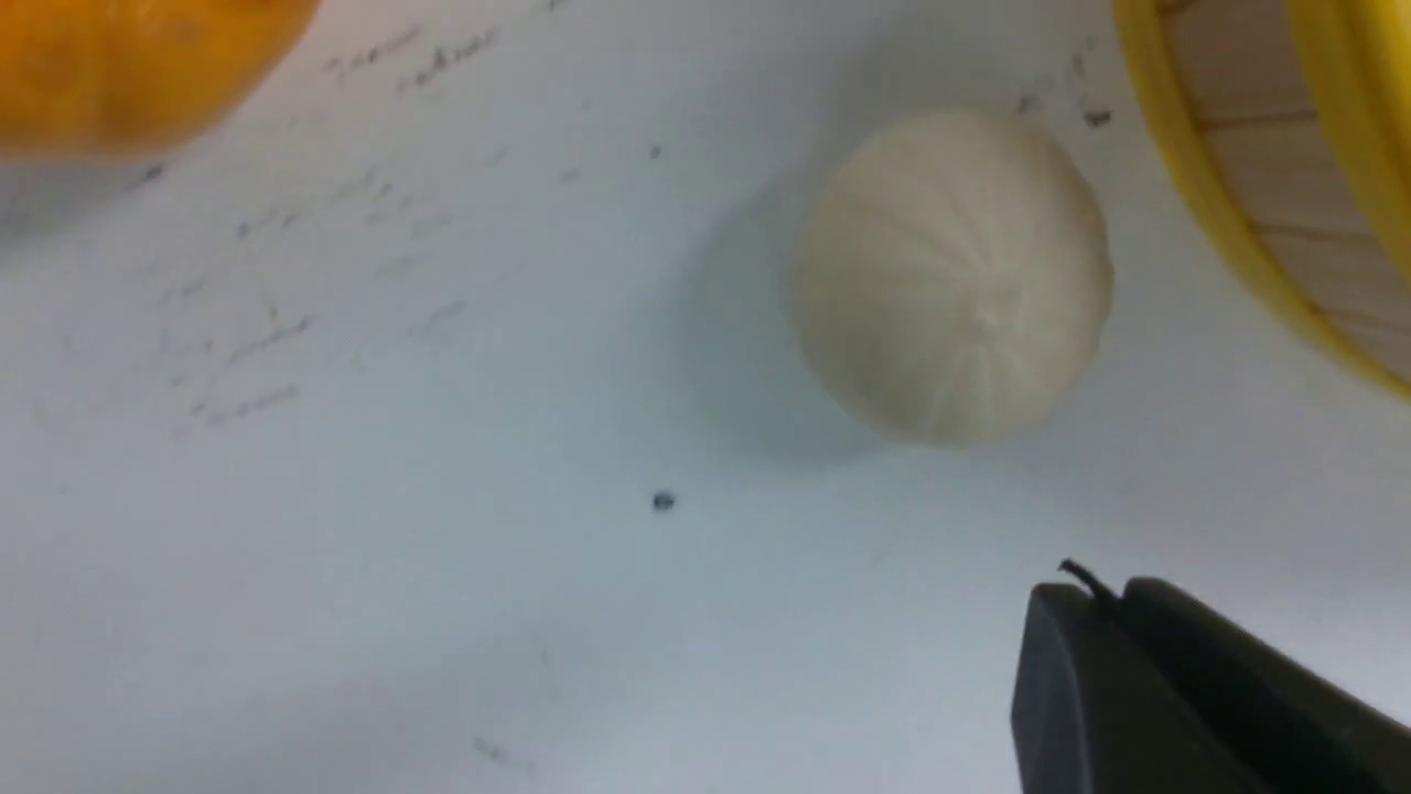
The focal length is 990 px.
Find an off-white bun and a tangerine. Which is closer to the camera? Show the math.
Off-white bun: pixel (952, 277), depth ≈ 14.7 cm
Tangerine: pixel (122, 65), depth ≈ 12.7 cm
Comparison: 12.7 < 14.7
Closer to the camera: tangerine
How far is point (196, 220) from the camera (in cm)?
18.2
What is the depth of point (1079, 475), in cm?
19.2
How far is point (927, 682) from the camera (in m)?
0.201
